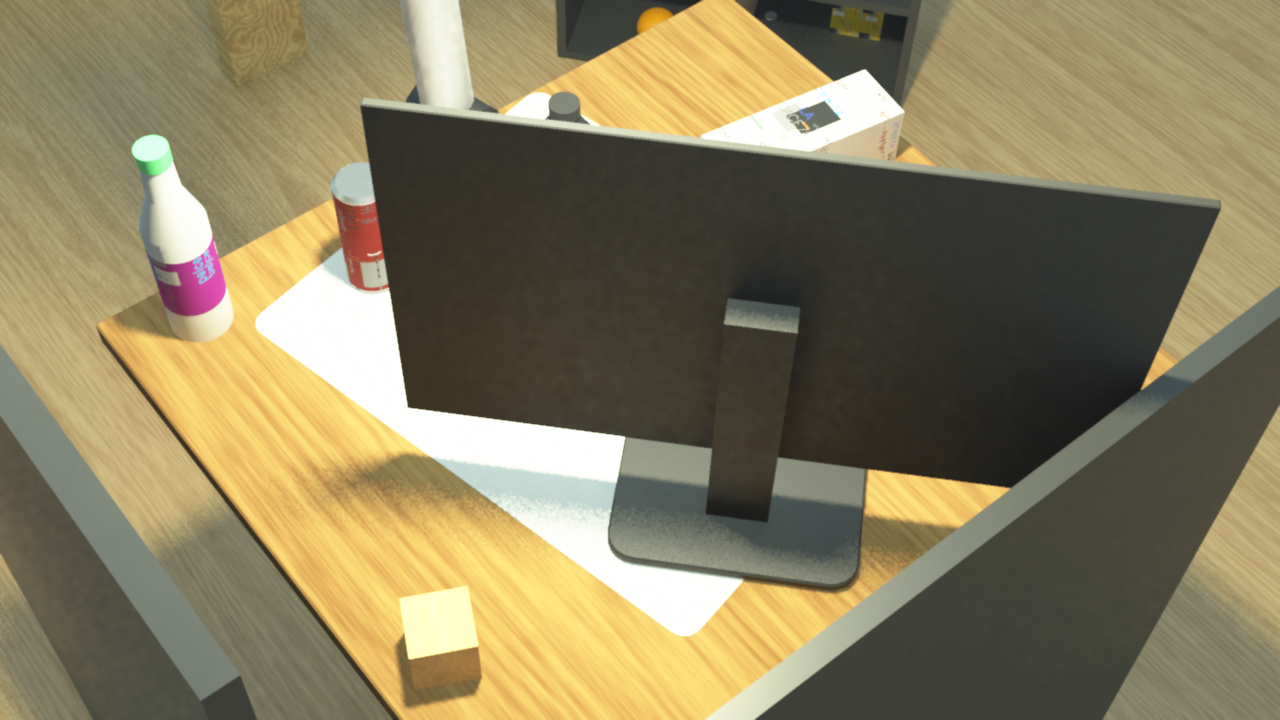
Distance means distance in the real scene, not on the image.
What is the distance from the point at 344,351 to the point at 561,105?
309mm

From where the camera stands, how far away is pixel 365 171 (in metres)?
1.537

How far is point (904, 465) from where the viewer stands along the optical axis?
4.629 ft

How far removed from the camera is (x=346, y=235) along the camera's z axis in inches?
61.39

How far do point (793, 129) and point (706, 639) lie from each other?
21.45 inches

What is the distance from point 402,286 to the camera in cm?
131.6

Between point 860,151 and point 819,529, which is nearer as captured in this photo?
point 819,529

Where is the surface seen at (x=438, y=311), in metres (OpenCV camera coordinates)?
(-0.161, -0.039, 1.335)

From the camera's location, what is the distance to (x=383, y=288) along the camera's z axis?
1.617 metres

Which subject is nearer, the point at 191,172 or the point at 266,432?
the point at 266,432

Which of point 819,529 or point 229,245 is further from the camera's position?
point 229,245

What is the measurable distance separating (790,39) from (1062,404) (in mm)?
1840

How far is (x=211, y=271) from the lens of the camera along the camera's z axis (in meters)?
1.525

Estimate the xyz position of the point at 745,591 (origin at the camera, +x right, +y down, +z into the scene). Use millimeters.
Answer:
(90, 199, 1434)

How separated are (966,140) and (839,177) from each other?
1.844 meters

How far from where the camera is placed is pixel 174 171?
1.439 meters

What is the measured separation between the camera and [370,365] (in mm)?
1571

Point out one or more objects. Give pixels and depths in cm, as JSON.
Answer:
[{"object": "bottle", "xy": [180, 248], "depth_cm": 147.8}, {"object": "cube", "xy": [441, 638], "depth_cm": 134.0}]
